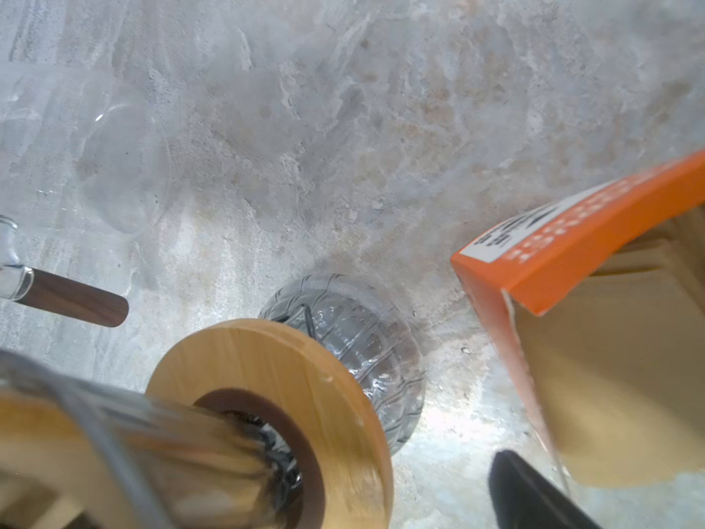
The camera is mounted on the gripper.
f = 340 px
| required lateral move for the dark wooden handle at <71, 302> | left |
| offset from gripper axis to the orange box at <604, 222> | right 56 mm and up 66 mm |
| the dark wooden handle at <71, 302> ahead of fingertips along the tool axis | 121 mm |
